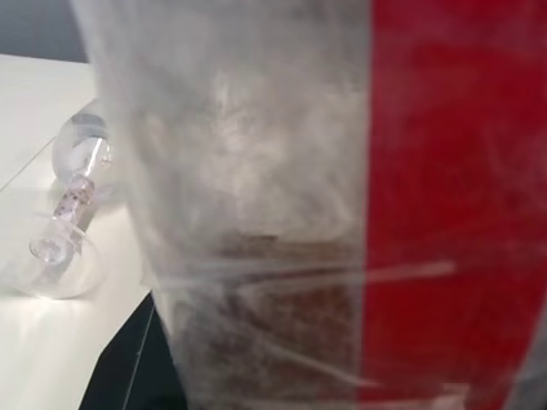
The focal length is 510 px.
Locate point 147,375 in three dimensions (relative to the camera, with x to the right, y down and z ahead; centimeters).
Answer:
(-1.6, 2.1, 6.3)

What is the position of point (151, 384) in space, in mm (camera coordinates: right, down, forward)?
(-15, 22, 63)

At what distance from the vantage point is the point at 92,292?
0.299 metres

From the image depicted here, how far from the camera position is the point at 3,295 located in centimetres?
29.3

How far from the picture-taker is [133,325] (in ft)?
0.234

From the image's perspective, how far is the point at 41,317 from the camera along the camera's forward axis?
0.282 meters

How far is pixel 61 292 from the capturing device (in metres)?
0.298

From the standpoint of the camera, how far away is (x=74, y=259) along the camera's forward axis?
1.033 feet

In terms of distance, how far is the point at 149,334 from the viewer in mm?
66

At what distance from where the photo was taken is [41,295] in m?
0.295

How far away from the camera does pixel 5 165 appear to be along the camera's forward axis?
41.2 centimetres
